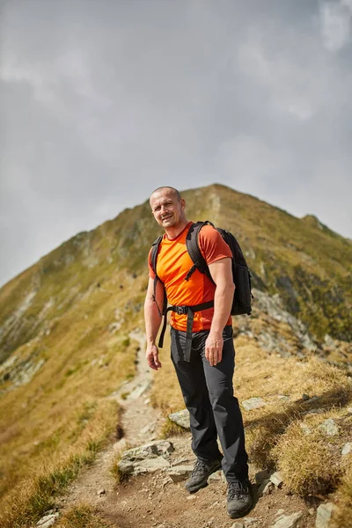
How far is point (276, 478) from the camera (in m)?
4.46
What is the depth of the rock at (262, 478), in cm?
484.8
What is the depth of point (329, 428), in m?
4.95
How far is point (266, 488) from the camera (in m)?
4.49
